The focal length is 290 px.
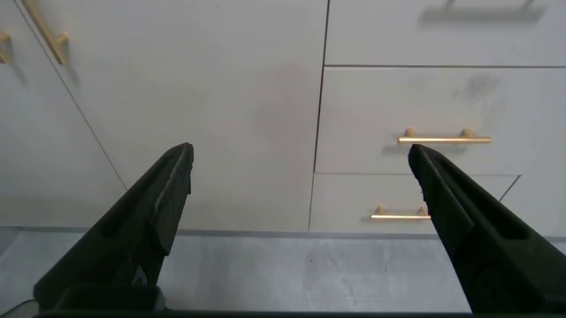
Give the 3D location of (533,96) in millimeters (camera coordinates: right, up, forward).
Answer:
(346, 81, 391)

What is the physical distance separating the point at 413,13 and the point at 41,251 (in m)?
0.948

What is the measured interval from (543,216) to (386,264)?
13.09 inches

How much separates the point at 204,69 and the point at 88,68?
0.504ft

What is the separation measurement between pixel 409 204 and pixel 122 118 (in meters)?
0.528

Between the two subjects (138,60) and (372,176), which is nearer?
(138,60)

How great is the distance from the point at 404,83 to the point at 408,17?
0.281ft

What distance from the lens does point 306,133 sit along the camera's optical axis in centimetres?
44.4

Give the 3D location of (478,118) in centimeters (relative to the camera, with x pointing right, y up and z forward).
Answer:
(28.8, 5.5, 41.8)

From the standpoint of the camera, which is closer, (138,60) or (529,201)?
(138,60)

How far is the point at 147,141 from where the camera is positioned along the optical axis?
0.468 meters

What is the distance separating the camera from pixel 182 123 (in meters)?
0.439

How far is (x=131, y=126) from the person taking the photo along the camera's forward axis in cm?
44.6

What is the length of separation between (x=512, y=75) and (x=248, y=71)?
1.120ft

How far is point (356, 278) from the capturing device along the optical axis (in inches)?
25.64

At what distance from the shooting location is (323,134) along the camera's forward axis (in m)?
0.445

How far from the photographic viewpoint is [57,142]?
0.473 meters

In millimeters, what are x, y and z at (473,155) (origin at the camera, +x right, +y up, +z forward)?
(316, 2, 469)

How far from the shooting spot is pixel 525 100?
0.396m

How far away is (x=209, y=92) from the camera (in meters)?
0.400

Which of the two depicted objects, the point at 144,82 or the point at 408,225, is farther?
the point at 408,225
